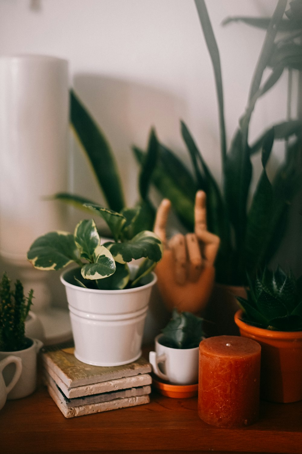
Q1. depth from camera for the wooden hand sculpture
a) 183.7 centimeters
b) 130.5 centimeters
c) 92.7 centimeters
d) 65.8 centimeters
A1. c) 92.7 centimeters

Q2. Is the orange pillar candle more than 4 centimeters in width?
a) No
b) Yes
A2. b) Yes

Q3. Am I right that the wooden hand sculpture is wider than 4 centimeters?
a) No
b) Yes
A3. b) Yes

Q4. If you measured the orange pillar candle with a tape, what would you get along its longest side?
a) 19.5 centimeters
b) 10.6 centimeters
A4. b) 10.6 centimeters

